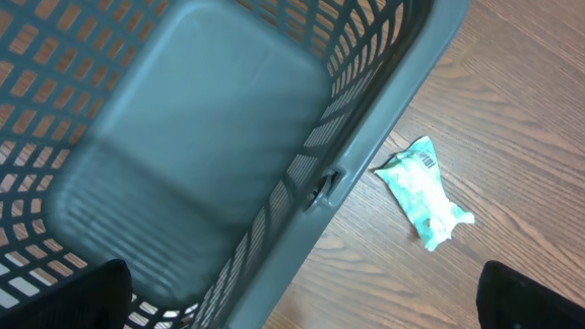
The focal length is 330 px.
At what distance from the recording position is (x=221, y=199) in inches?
16.51

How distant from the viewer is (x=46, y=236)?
0.397m

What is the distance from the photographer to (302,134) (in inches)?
16.36

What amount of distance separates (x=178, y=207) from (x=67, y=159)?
14.6cm

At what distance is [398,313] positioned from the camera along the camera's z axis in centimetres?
43.3

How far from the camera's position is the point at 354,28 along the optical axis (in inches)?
10.77

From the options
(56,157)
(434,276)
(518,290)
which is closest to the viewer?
(518,290)

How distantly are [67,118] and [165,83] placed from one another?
11.5cm

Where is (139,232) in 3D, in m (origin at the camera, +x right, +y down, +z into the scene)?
(-0.193, 0.085, 0.420)

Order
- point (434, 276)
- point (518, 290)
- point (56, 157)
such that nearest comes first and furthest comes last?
point (518, 290) < point (56, 157) < point (434, 276)

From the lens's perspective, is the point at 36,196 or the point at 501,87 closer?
the point at 36,196

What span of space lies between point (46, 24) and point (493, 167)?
1.705ft

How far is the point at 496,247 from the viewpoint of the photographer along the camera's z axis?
0.431 metres

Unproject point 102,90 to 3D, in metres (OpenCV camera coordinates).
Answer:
(-0.227, -0.088, 0.396)

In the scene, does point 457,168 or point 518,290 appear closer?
point 518,290

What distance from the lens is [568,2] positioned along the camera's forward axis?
1.426 ft

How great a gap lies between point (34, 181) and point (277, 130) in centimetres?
28.8

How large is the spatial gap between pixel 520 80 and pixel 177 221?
19.31 inches

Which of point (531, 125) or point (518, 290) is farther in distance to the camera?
point (531, 125)

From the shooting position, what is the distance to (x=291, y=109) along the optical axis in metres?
0.418

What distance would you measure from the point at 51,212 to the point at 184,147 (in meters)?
0.181

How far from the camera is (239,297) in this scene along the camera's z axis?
0.561 ft

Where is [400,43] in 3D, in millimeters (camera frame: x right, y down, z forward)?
(56, -63, 169)
